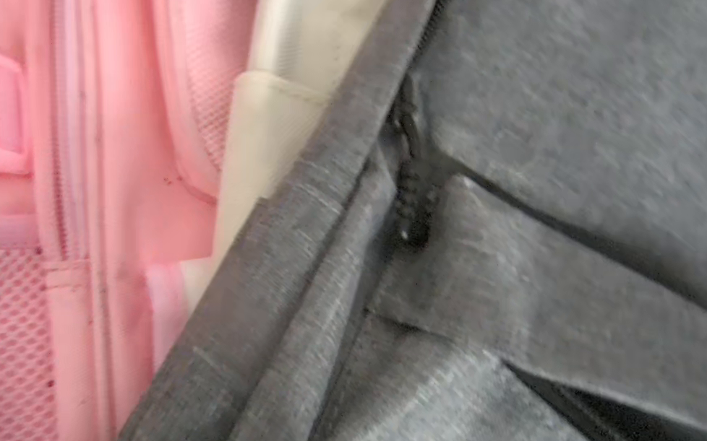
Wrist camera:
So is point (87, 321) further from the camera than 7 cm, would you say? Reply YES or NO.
YES.

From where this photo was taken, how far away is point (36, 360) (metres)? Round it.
0.13 m.

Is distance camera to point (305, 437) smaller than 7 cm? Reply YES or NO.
NO.

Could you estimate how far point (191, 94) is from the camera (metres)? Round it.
0.15 m.

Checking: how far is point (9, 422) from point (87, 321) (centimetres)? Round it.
4 cm.

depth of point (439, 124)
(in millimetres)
143 mm.

